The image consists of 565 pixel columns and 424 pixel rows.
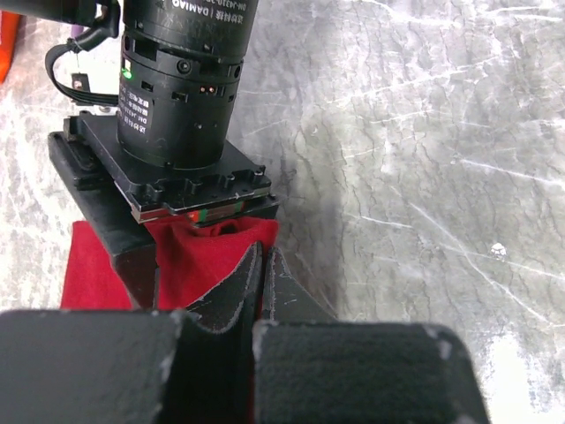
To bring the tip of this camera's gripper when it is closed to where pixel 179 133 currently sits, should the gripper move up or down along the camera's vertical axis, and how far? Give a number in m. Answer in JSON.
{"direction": "up", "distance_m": 0.055}

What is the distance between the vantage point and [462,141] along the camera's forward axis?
0.700ft

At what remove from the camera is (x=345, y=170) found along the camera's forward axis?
0.768ft

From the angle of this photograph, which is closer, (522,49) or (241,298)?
(241,298)

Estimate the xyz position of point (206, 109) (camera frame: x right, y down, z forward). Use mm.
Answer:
(-35, -48, 160)

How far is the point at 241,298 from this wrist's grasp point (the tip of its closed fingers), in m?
0.061

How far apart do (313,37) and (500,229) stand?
0.607ft

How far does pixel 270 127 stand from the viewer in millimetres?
258

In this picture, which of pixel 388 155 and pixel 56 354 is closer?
pixel 56 354

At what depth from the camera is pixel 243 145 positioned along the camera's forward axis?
0.862 feet

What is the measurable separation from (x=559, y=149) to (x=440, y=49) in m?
0.095

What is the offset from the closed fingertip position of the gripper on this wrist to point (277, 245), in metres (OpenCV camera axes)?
(0.003, 0.004, 0.092)

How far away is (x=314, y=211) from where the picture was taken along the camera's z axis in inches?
9.30

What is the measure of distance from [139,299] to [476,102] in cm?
23.0

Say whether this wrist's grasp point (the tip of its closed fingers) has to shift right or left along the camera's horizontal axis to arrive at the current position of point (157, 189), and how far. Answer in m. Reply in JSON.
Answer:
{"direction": "left", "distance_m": 0.050}

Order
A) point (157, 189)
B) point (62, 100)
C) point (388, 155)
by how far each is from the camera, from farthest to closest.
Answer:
point (62, 100) > point (388, 155) > point (157, 189)

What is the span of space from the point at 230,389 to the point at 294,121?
216 millimetres

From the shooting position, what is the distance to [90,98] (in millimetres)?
236

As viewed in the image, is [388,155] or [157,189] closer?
[157,189]

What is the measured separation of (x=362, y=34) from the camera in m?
0.247

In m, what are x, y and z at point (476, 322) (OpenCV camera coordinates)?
(0.111, 0.062, 0.195)

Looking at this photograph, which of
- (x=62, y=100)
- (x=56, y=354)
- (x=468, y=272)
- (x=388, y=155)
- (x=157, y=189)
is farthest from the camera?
(x=62, y=100)

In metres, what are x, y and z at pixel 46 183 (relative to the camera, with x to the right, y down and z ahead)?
(-0.223, -0.029, 0.324)

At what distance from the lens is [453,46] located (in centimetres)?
22.5

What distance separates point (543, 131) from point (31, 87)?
44.9 centimetres

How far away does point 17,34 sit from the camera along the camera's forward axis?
37.7cm

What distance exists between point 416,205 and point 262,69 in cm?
15.5
